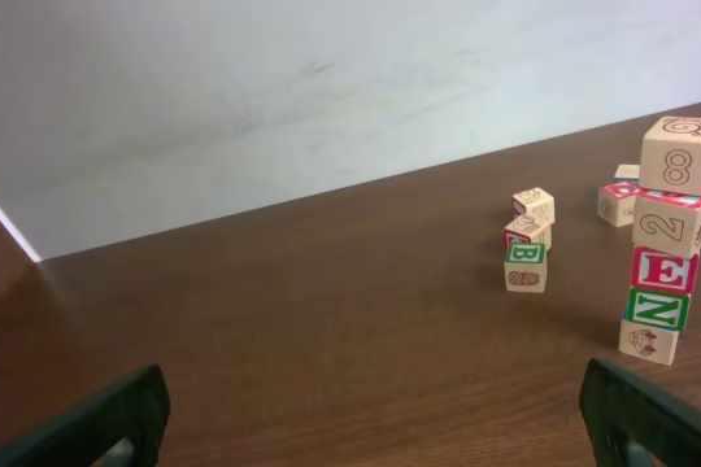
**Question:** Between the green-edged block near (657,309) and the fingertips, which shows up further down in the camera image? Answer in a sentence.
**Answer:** The fingertips are further down in the camera image.

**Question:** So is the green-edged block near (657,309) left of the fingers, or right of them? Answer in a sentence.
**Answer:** In the photo, the green-edged block near (657,309) is found to the right of the gripper.

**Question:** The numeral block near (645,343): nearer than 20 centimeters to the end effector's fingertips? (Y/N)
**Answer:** N

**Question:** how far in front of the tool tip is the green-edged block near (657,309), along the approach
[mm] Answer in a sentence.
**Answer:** The approach depth from the fingertips to the green-edged block near (657,309) is about 134 millimeters.

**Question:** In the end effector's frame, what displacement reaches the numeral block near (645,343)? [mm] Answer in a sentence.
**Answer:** Using the gripper's own axes, the move from the fingertips to the numeral block near (645,343) is 173 millimeters right, 109 millimeters down and 141 millimeters forward.

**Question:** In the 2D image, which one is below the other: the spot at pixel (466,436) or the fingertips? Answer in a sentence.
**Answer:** In the 2D image, the spot at pixel (466,436) is below the fingertips.

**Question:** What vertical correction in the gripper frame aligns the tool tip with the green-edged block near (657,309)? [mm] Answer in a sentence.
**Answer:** The gripper's vertical error to the green-edged block near (657,309), expressed in its own frame, is 78 millimeters down.

